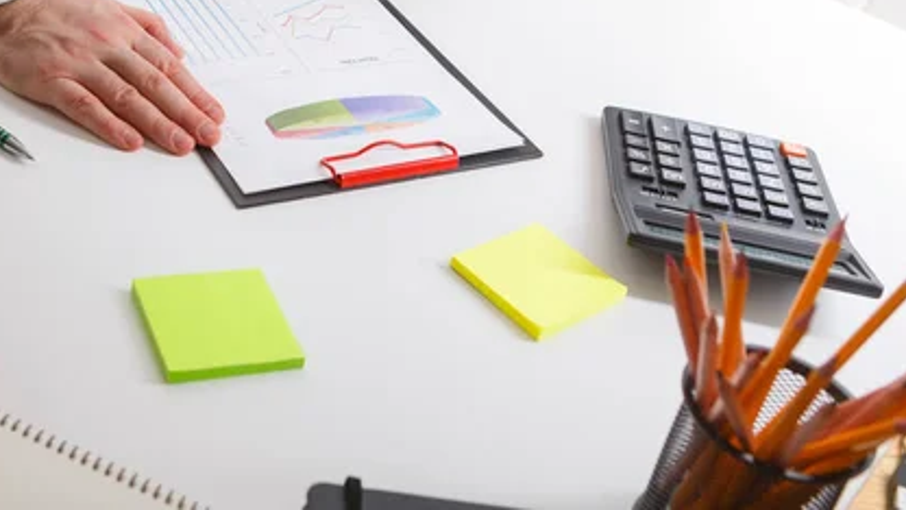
What's the z-distance of the clipboard at (332, 164) from the camera?
1036 mm
What's the z-distance of the green sticky note at (216, 325) from the camera?
920 mm
What's the z-distance of the calculator at (726, 192) from the camera?
1037 mm
What's the z-distance of the spot at pixel (201, 295) from the camera?
936 mm
What's the z-distance of the spot at pixel (593, 295) from the camera?
982 mm
What's the z-distance of the spot at pixel (484, 238) from the camera?
1012 mm
